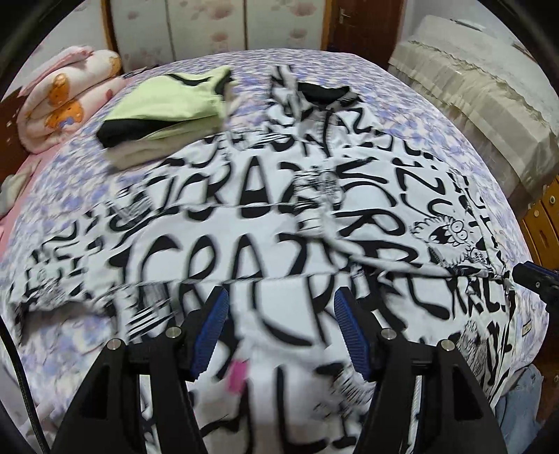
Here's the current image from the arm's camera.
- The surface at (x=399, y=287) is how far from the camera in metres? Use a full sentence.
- The surface at (x=399, y=287) lies at roughly 0.227 meters from the camera.
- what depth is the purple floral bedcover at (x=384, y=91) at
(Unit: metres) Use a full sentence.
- Measured from the camera, the purple floral bedcover at (x=384, y=91) is 0.565 meters away.
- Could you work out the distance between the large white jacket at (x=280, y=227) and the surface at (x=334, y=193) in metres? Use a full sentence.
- The direct distance between the large white jacket at (x=280, y=227) and the surface at (x=334, y=193) works out to 0.096 meters.
